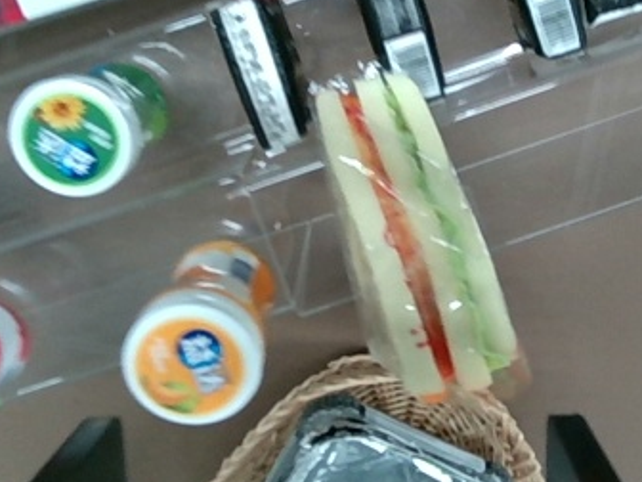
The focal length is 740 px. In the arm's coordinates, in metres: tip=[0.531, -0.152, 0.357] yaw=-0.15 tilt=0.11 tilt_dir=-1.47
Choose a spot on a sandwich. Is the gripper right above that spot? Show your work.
Sandwich: at (417, 232)
Spot straight below the gripper: (356, 209)
Gap right in the picture ≈ 0.025 m
Gap up in the picture ≈ -0.008 m
Picture right, in the arm's axes = (cos(yaw), sin(yaw)) = (cos(-0.15), sin(-0.15)) = (0.989, -0.149)
Picture up, in the arm's axes = (-sin(yaw), cos(yaw)) = (0.149, 0.989)
Move = gap right × picture right + gap up × picture up = 0.025 × (0.989, -0.149) + (-0.008) × (0.149, 0.989) = (0.024, -0.012) m
Target = tip + move = (0.531, -0.152) + (0.024, -0.012) = (0.555, -0.164) m
Distance to move = √(0.024² + (-0.012)²) = 0.027 m
Lined up (within 0.02 m)? 0.027 ≥ 0.02, so no
